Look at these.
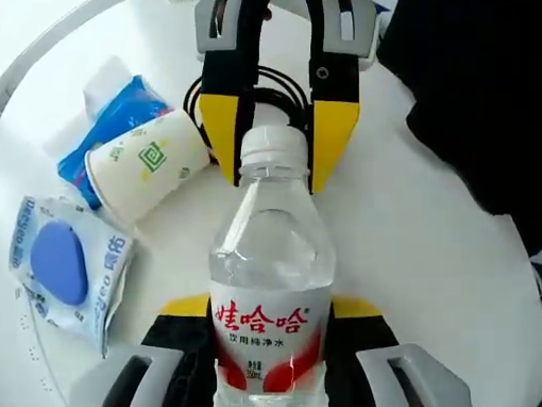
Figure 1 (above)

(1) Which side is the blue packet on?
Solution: left
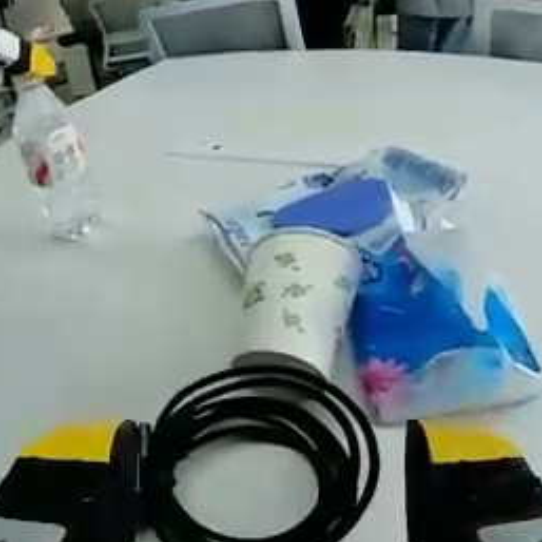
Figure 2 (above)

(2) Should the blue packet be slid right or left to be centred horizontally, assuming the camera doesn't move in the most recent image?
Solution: left
